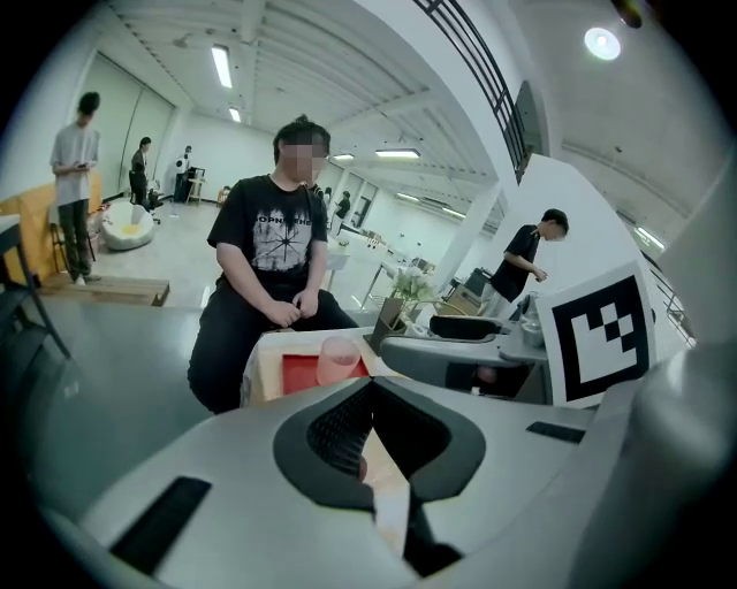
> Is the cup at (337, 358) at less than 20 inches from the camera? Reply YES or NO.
YES
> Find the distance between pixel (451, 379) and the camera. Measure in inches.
4.2
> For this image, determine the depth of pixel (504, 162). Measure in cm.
179.2
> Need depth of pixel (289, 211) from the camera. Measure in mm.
616
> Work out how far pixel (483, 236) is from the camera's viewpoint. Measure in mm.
3737
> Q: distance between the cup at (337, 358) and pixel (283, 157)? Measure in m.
0.731
